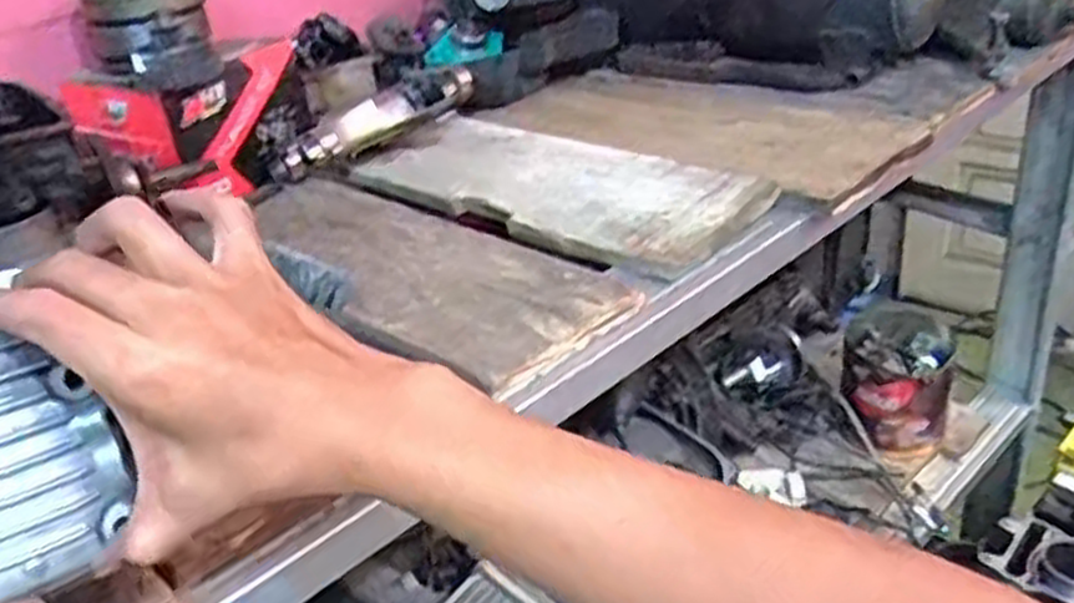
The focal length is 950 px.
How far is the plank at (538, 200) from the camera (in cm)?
84.2
